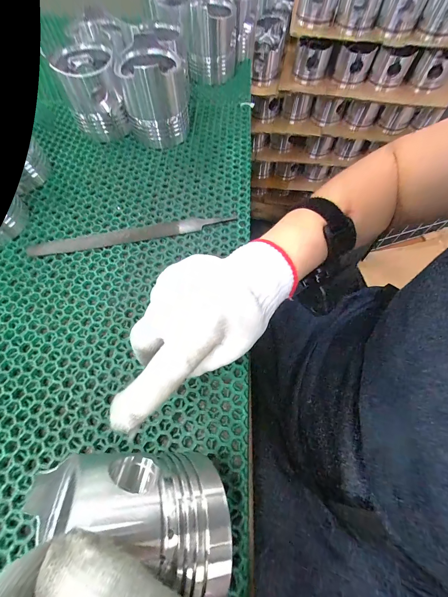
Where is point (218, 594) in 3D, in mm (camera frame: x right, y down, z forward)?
(-3, 157, 136)

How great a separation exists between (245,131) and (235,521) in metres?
0.462

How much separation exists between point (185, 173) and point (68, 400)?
30.0 centimetres

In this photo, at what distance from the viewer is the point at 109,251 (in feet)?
0.979

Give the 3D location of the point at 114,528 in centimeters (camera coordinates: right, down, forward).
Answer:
(-5.5, 11.6, 13.0)

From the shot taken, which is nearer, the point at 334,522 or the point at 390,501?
the point at 390,501

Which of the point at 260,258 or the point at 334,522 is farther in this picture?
the point at 334,522

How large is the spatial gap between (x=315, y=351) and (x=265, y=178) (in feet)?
2.457

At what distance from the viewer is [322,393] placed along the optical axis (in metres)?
0.323

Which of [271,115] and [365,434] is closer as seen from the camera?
[365,434]

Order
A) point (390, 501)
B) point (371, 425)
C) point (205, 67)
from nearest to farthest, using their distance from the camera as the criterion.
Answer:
point (390, 501) < point (371, 425) < point (205, 67)

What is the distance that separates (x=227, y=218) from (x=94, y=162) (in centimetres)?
20.9

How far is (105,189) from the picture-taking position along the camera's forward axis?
13.33 inches

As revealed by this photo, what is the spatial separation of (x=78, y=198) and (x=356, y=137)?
2.549 ft

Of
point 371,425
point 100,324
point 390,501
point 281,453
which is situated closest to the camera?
point 390,501

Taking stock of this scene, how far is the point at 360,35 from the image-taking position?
588 mm

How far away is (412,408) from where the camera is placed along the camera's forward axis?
6.77 inches

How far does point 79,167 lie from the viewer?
355 mm

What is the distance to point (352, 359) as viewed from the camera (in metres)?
0.278

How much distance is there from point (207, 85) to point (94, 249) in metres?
0.368

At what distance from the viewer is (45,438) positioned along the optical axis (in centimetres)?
21.8

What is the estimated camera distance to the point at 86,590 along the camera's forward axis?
3.53 inches

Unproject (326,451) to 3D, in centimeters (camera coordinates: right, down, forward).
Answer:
(11.8, 17.6, 29.6)
